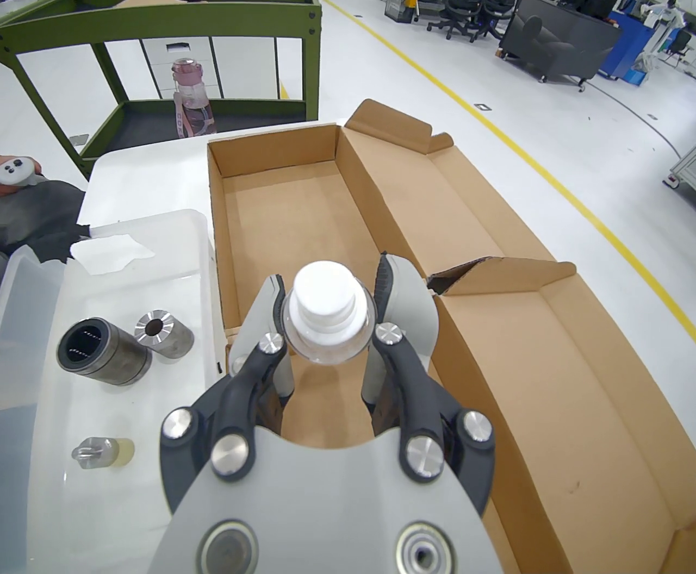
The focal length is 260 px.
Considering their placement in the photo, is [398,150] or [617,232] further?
[617,232]

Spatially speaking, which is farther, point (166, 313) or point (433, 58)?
point (433, 58)

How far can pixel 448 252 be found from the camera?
1.055ft

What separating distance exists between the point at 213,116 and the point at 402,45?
9.318ft

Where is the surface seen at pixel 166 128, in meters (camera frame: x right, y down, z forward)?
(-0.578, -0.494, 0.831)

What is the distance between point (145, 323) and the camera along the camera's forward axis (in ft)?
0.837

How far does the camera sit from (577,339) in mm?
324

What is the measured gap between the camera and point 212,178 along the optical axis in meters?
0.362

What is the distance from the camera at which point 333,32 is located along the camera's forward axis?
2726mm

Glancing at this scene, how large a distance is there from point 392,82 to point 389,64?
408 millimetres

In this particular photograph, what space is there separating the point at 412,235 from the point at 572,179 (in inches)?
78.29

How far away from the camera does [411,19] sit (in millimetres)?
3207

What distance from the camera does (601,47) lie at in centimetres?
225.7

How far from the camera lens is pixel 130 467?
232mm

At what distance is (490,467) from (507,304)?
0.297 metres

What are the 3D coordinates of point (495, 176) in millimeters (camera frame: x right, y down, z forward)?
(909, -589, 1491)

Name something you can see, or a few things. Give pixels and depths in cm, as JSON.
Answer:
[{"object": "bearing", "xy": [103, 354], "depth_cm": 21.9}, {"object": "collet", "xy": [162, 328], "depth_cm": 25.3}]

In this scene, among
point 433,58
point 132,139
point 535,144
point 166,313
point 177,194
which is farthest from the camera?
point 433,58
